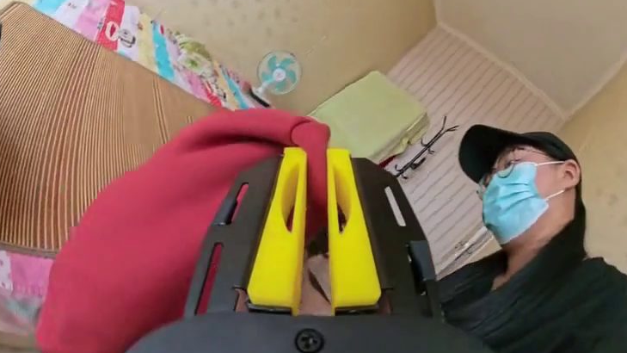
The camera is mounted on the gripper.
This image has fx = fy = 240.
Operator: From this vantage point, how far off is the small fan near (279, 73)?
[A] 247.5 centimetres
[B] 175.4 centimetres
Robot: A
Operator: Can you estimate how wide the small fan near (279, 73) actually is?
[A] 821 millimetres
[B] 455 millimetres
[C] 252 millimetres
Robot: B
